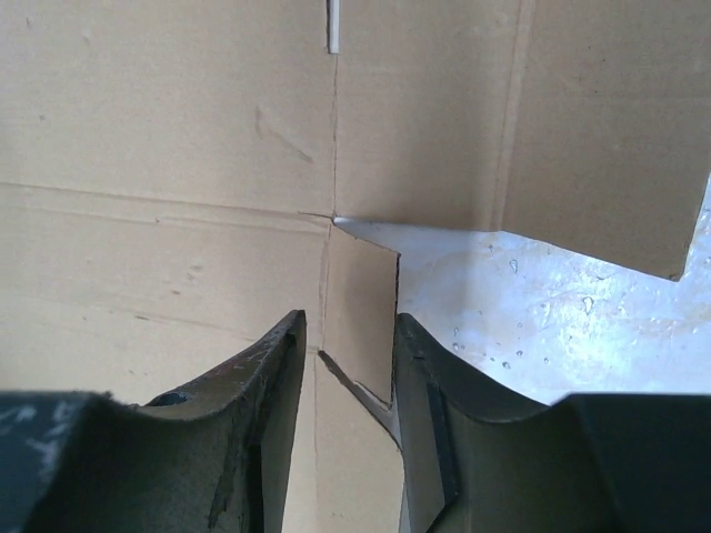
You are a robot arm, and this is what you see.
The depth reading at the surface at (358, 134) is 16 centimeters.
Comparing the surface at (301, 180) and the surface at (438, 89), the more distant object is the surface at (301, 180).
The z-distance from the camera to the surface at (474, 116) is 15 centimeters.
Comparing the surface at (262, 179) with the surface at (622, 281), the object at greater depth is the surface at (262, 179).
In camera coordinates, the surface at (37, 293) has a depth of 24 centimeters.
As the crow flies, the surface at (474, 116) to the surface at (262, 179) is 9 centimeters.
